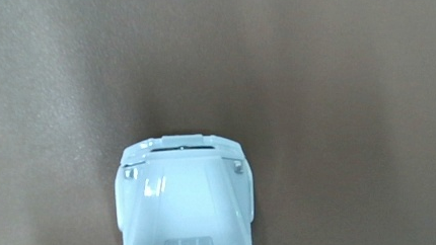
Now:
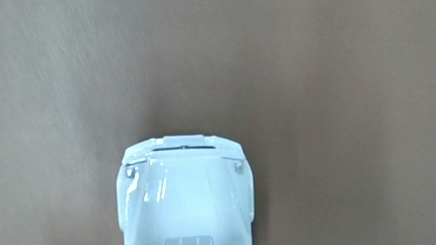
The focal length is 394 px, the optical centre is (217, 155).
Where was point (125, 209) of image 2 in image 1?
moved
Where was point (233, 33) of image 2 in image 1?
out of view
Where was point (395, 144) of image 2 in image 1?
out of view
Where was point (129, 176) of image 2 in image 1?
moved
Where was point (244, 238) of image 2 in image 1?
moved
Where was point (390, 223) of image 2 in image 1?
out of view
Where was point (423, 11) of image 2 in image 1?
out of view
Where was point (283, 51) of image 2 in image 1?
out of view
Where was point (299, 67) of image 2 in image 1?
out of view
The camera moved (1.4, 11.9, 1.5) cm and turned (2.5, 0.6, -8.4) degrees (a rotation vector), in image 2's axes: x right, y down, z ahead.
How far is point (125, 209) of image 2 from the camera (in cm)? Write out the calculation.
Match in image 1: it moved, so can't triangulate
Depth ≈ 13.5 cm
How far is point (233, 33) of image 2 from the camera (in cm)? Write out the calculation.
Match in image 1: out of view, so can't triangulate
Depth ≈ 15.9 cm
